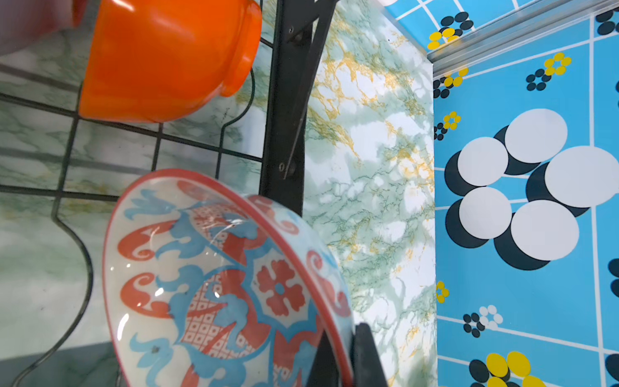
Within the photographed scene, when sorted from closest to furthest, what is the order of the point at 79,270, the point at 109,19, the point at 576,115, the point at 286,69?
the point at 109,19 < the point at 79,270 < the point at 286,69 < the point at 576,115

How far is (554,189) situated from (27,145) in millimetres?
507

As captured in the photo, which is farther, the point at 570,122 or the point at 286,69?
the point at 570,122

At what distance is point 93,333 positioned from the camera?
0.168 meters

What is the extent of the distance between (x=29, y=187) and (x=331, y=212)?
0.213m

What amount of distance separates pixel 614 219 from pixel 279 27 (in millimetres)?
416

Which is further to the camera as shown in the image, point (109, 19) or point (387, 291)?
point (387, 291)

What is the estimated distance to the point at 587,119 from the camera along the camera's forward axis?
32.7 centimetres

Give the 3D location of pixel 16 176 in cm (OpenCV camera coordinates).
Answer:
(-14.4, -0.8, 15.3)

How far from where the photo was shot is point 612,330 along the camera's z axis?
285mm

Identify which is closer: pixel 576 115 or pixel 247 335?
pixel 247 335

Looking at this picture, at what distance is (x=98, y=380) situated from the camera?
0.168 meters

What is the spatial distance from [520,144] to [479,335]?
26.8cm

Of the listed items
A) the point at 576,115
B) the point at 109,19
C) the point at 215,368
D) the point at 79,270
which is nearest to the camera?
the point at 109,19

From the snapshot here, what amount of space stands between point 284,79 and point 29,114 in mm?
144

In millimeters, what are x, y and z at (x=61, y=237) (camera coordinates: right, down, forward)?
(-131, 21, 162)

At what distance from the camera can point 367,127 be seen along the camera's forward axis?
33.4cm

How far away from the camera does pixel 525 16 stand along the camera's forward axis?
37.9 centimetres

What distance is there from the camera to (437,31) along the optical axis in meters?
0.447

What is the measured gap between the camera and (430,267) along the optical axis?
0.395 meters

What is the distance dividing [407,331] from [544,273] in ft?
0.628

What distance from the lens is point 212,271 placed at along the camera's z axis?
0.501ft

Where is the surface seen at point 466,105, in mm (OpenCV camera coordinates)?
(275, -144, 462)
